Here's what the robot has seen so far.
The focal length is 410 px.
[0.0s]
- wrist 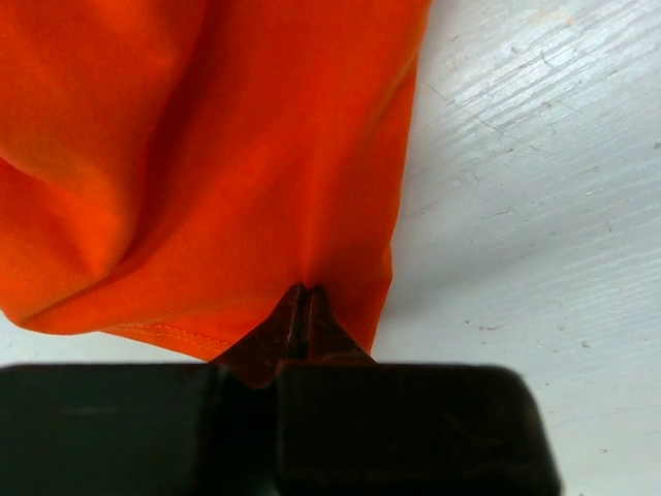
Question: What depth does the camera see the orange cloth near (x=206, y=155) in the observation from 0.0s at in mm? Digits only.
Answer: 118

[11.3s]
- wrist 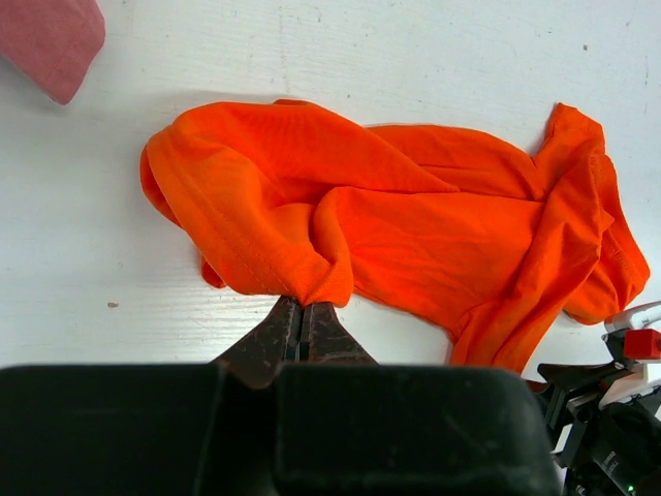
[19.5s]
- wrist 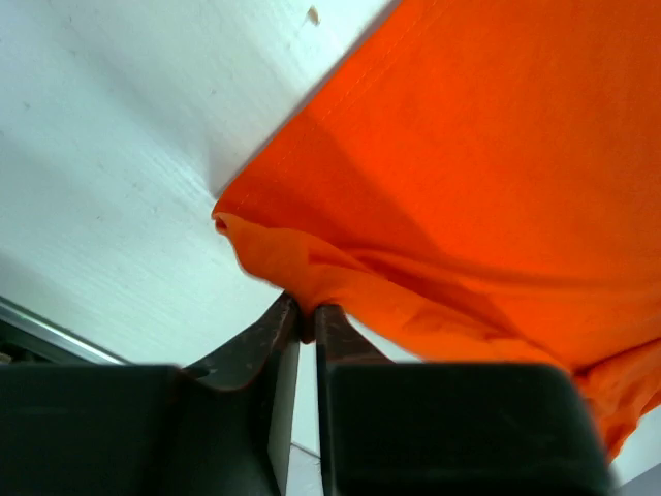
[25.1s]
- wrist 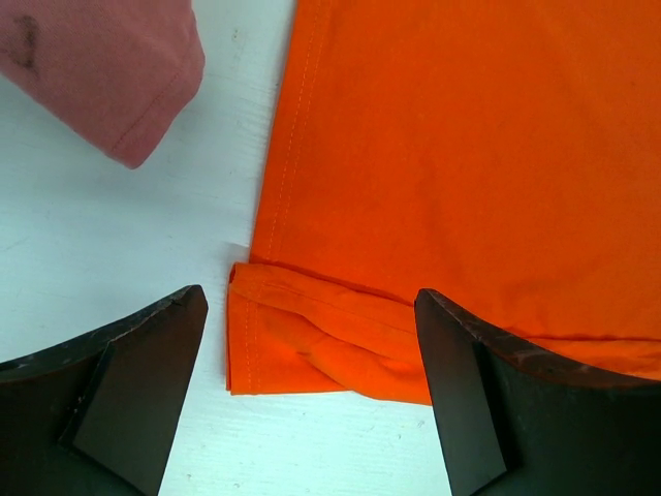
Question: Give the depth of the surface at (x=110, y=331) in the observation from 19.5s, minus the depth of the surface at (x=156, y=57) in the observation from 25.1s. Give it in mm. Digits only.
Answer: 74

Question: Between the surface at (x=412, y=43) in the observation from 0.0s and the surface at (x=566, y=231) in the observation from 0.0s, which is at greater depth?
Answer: surface at (x=566, y=231) in the observation from 0.0s

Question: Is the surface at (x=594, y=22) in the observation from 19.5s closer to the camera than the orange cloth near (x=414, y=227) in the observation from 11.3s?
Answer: Yep.

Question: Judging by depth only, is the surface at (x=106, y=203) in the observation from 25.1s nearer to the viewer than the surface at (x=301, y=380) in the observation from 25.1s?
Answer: Yep.

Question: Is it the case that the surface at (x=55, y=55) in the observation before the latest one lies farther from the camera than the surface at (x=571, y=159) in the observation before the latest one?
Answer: Nope.

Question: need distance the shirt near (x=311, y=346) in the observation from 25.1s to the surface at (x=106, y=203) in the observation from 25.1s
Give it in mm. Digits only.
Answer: 145

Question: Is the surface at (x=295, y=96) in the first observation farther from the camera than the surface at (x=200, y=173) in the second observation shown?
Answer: Nope.

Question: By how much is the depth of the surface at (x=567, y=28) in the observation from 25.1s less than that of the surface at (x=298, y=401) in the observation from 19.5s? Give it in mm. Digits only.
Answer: 70

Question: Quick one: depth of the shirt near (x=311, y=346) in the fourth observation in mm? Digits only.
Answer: 257

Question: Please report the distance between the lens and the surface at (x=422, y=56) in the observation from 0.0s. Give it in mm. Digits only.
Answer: 100

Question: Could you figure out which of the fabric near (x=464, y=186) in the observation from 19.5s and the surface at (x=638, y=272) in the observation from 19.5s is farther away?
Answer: surface at (x=638, y=272) in the observation from 19.5s

